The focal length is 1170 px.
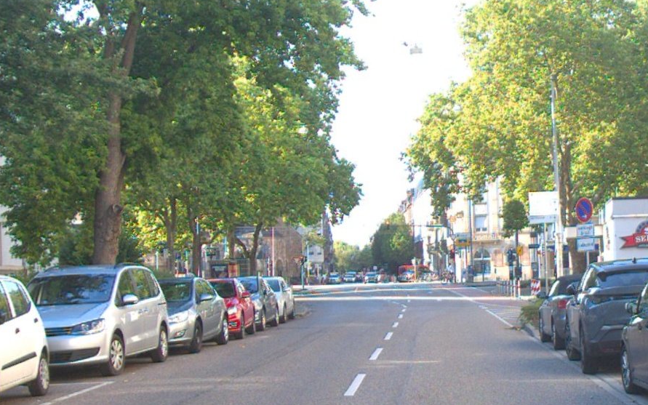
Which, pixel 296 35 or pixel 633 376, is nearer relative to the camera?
pixel 633 376

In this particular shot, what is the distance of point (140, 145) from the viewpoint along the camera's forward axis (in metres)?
35.9

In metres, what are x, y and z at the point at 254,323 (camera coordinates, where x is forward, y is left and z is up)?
(30.80, 1.80, -3.00)

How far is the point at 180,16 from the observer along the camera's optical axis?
1421 inches

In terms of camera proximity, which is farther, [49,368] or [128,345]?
[128,345]

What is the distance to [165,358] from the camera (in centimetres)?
2133

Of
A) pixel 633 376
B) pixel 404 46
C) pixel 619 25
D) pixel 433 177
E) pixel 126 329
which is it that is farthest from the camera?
pixel 433 177

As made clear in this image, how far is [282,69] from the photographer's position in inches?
1498

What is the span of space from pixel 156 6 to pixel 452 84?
146ft

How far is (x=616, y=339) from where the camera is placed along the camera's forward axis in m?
16.8

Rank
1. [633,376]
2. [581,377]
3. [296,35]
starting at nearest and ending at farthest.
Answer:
[633,376], [581,377], [296,35]

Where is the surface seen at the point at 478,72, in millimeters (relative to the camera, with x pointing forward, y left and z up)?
(64106, -8439, 6781)

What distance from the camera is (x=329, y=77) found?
113ft

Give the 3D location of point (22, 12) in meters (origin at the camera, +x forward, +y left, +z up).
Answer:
(23.23, 5.64, 3.39)

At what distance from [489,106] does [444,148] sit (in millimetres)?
9533

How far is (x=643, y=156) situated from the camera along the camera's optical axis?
6074 centimetres

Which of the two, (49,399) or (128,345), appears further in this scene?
(128,345)

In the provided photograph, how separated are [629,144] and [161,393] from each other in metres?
49.9

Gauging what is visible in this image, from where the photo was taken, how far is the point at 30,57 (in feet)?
80.2

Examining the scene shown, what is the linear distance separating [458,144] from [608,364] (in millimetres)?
46482

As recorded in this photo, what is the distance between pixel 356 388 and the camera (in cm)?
1525

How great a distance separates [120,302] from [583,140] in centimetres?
4387

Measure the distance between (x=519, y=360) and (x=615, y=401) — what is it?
6422 mm
